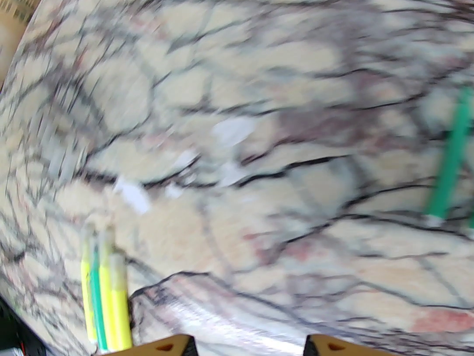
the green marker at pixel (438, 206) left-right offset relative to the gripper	Right by 0.130 m.
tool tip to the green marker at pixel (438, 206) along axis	0.091 m.
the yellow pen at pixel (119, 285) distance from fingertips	0.213 m.
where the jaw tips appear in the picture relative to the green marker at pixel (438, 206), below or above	Below.
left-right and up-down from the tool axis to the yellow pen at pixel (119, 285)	Left by 0.130 m, down by 0.121 m.
